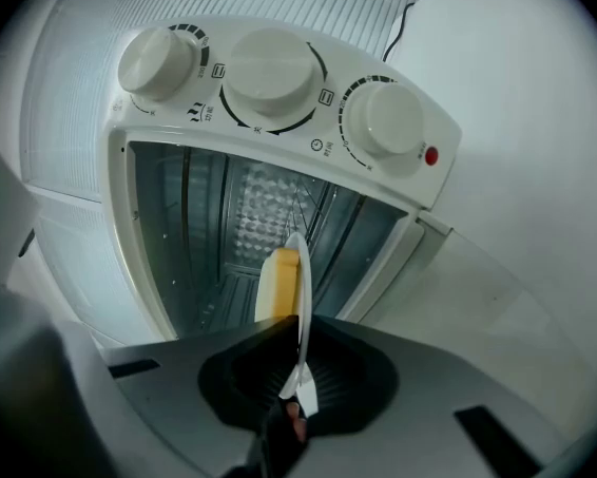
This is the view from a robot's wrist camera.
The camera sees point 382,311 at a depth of 6.8 inches.
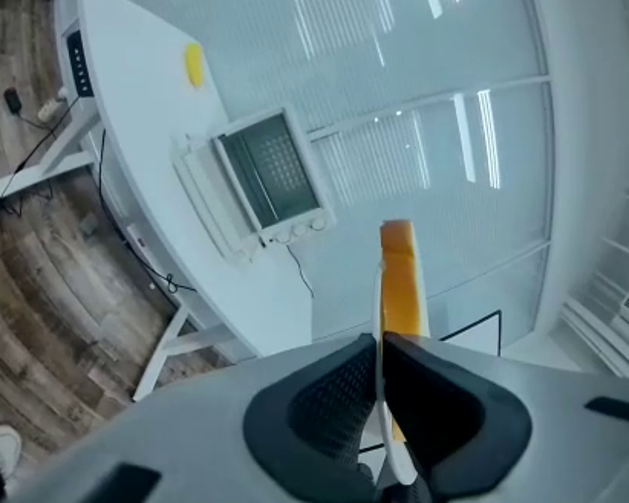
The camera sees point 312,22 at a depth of 22.7 inches.
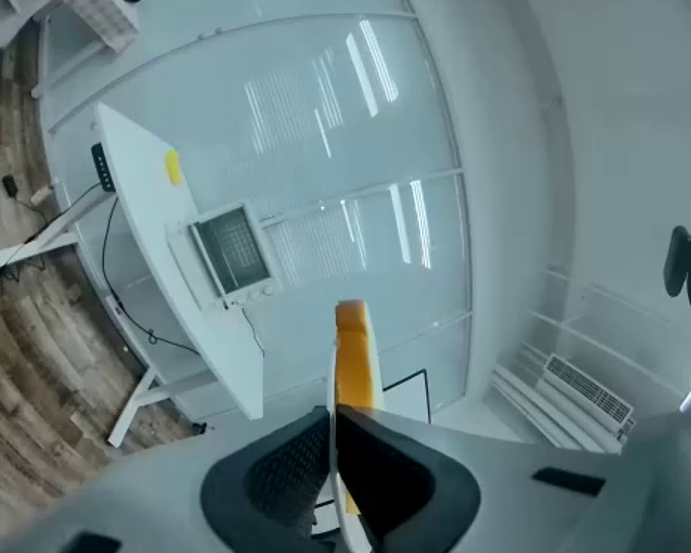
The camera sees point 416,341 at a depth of 55.6 inches.
